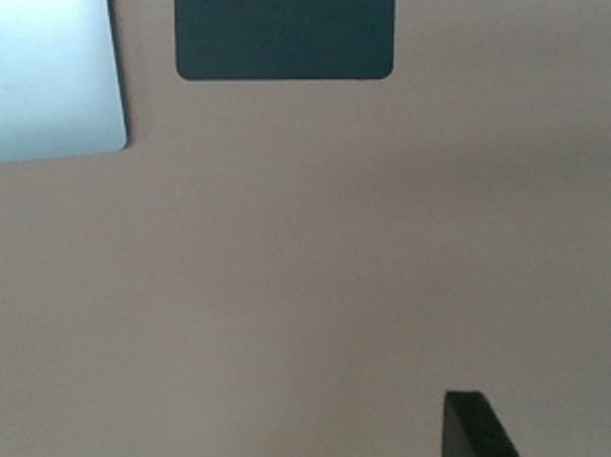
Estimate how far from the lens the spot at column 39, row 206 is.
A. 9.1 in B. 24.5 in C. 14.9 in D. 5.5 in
B
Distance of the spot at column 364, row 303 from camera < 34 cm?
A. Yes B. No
B
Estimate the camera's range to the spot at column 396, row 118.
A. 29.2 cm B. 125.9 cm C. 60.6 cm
C
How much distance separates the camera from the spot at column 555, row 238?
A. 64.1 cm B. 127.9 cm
A
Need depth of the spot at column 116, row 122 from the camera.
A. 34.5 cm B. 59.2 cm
B
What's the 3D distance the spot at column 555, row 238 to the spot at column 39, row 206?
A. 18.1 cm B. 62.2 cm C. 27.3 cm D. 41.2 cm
D
